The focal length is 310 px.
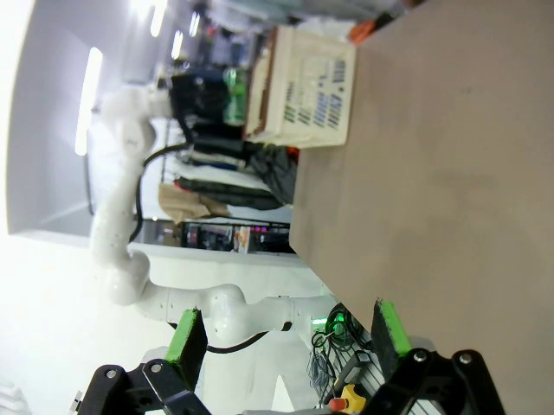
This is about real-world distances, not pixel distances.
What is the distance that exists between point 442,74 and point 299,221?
0.696m

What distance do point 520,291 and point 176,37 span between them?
2.627 meters

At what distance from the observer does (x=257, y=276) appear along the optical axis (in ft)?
6.059

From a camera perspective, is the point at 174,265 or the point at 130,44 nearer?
the point at 174,265

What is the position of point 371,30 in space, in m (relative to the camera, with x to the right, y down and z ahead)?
(0.512, -1.000, 1.481)

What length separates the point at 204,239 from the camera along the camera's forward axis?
2522 mm

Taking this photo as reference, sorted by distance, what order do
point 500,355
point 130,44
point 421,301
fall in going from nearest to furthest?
point 500,355 → point 421,301 → point 130,44

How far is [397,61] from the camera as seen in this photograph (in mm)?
519

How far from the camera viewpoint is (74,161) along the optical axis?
1.982 metres

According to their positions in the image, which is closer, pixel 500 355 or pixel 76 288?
pixel 500 355

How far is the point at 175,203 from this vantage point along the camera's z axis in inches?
67.97

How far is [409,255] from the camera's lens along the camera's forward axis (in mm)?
465

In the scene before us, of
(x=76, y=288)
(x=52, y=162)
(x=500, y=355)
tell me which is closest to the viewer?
(x=500, y=355)

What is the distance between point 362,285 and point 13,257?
1.945 meters

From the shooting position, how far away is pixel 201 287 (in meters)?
1.770

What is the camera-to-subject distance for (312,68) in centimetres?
66.8

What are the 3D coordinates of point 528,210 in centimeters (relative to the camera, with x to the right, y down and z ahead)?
(25.9, -0.5, 25.9)

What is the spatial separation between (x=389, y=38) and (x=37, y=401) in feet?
9.738

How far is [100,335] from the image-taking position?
1.644 meters

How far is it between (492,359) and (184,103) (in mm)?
762

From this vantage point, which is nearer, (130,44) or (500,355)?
(500,355)

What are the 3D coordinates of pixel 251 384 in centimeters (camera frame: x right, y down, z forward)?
(-17.2, 113.2, 194.0)

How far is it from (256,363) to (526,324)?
75.40 inches
